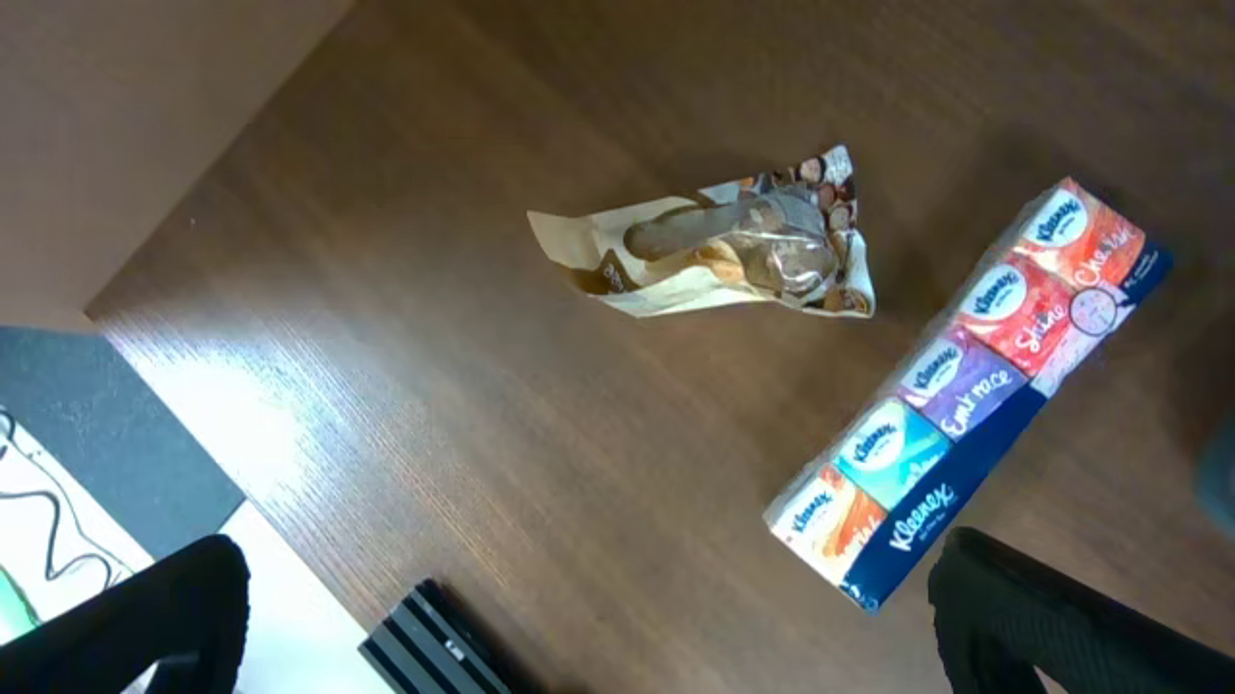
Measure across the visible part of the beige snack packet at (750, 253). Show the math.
Actual span ≈ 17.3 cm
Endpoints: (583, 289), (855, 231)
Span in the image = √((855 − 583)² + (289 − 231)²) = 278 px
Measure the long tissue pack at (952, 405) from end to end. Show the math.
Actual span ≈ 26.2 cm
Endpoints: (814, 567), (1117, 215)
Span in the image = √((1117 − 814)² + (567 − 215)²) = 464 px
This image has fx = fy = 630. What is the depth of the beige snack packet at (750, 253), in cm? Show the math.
Distance from the camera = focal length × actual span / span in the image = 630 × 17.3 / 278 = 39.2 cm
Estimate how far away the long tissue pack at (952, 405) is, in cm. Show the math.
Distance from the camera = focal length × actual span / span in the image = 630 × 26.2 / 464 = 35.6 cm
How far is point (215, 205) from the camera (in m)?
0.49
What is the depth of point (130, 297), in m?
0.50
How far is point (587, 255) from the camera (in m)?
0.42
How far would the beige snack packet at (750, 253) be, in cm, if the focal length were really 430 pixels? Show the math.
Distance from the camera = focal length × actual span / span in the image = 430 × 17.3 / 278 = 26.8 cm
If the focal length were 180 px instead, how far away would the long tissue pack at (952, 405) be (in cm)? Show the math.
Distance from the camera = focal length × actual span / span in the image = 180 × 26.2 / 464 = 10.2 cm
